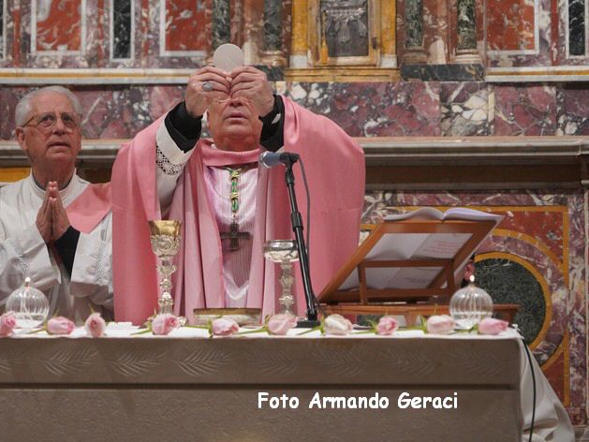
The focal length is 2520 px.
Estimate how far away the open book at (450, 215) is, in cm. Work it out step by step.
Edge pixels: (386, 215), (503, 217)
Actual size across the line of sight: about 33.6 cm
Apparent size = sqrt((503 - 386)^2 + (217 - 215)^2) = 117 px
Depth = focal length * actual size / apparent size = 2520 * 33.6 / 117 = 723.7 cm
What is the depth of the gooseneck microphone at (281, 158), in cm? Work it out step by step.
Edge pixels: (260, 158), (299, 159)
Actual size across the line of sight: about 10.9 cm
Apparent size = sqrt((299 - 260)^2 + (159 - 158)^2) = 39 px
Depth = focal length * actual size / apparent size = 2520 * 10.9 / 39 = 704.3 cm
